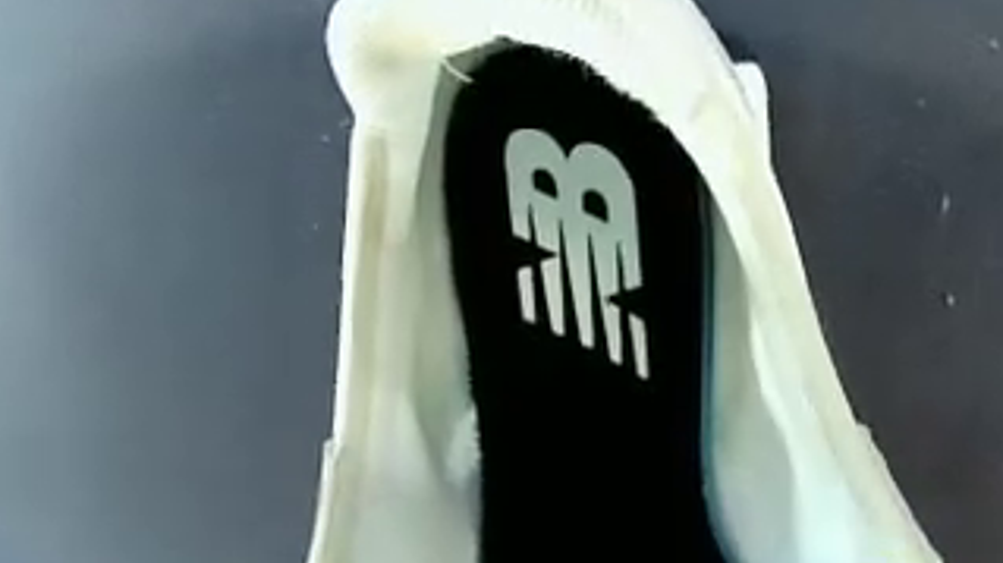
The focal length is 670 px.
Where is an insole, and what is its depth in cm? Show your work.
Pixel: (570, 196)
Edges: (475, 409), (706, 380)
Size in the image = √((706 - 475)² + (409 - 380)²) = 233 px
True size ≈ 5.7 cm
Depth = focal length × true size / size in the image = 670 × 5.7 / 233 = 16.4 cm
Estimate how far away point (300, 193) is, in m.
0.197
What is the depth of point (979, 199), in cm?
17.3
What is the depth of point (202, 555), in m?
0.236
